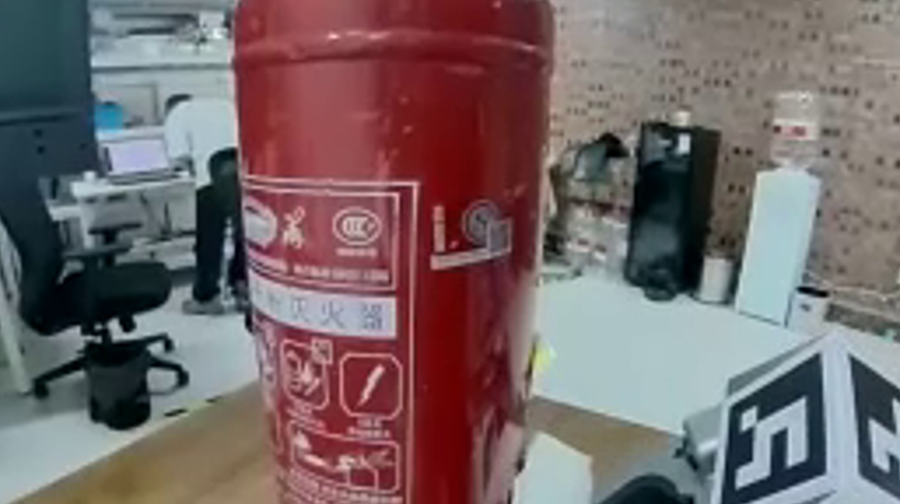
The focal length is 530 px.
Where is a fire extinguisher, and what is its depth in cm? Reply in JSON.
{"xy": [393, 57], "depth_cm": 15.0}
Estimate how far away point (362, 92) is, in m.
0.154
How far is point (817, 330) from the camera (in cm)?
261.5
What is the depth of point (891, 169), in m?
2.343
